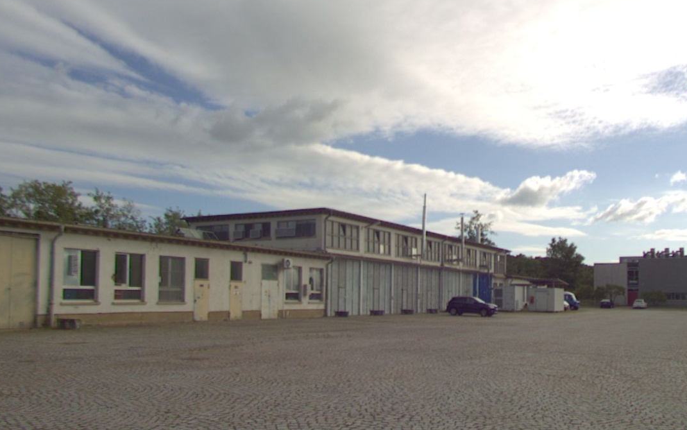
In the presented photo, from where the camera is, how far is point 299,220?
45.8 meters

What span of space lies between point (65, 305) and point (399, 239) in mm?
31299

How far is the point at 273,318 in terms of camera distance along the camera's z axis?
3907 centimetres

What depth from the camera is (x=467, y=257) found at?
222 ft

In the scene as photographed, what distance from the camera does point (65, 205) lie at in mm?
81305

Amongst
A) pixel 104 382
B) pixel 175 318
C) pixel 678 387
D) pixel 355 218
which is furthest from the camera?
pixel 355 218

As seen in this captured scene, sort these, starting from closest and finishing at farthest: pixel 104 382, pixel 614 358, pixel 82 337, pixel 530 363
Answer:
pixel 104 382
pixel 530 363
pixel 614 358
pixel 82 337

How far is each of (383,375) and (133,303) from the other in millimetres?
22424

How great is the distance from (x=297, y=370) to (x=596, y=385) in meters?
5.35

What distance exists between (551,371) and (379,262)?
39.0 m

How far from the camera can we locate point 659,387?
964cm

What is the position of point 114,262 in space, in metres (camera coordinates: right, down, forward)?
(-10.18, 2.14, 30.10)

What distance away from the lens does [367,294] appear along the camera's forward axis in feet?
163

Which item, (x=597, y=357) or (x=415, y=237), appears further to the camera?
(x=415, y=237)

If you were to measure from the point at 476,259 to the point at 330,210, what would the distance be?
29872 mm

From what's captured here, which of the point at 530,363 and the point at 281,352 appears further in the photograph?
the point at 281,352

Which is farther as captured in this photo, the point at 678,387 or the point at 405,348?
the point at 405,348

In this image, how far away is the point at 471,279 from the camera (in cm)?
6882

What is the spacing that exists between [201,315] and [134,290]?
424 cm

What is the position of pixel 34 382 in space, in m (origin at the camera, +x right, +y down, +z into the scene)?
(-4.91, 2.63, 10.71)

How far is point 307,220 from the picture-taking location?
45.4 metres

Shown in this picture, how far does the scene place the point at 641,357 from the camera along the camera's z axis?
51.7 feet

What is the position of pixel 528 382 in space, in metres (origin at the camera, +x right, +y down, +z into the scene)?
(3.06, 2.68, 10.17)
